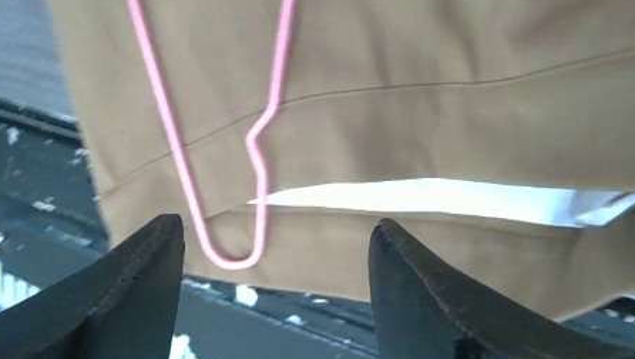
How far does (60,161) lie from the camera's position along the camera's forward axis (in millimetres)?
362

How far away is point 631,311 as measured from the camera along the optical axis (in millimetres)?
269

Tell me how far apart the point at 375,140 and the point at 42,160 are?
21.3 centimetres

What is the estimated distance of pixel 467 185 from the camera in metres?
0.27

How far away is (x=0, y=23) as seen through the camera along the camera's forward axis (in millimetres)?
354

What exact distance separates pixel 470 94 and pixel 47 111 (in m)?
0.25

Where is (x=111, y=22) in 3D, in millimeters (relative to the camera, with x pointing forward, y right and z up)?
(306, -105, 80)

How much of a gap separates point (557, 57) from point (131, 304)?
7.19 inches

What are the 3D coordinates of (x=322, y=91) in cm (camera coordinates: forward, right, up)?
(28.3, 0.2, 4.0)

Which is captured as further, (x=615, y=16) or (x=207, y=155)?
(x=207, y=155)

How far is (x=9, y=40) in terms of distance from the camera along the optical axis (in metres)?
0.35

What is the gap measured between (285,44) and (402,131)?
2.60 inches

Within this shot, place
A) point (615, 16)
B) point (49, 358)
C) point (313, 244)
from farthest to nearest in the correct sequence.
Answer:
point (313, 244)
point (615, 16)
point (49, 358)

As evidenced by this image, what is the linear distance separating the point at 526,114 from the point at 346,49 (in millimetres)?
81

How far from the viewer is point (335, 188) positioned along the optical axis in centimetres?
29.5

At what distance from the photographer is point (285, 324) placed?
1.085ft

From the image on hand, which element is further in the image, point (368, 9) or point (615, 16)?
point (368, 9)

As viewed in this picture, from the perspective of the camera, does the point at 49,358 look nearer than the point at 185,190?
Yes

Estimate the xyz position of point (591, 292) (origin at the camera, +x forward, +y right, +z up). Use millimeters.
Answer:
(245, 106, -44)

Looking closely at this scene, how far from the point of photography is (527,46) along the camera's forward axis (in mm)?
235

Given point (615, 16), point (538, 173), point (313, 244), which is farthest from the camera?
point (313, 244)

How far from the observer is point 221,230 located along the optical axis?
323 mm

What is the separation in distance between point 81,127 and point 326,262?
0.501 ft
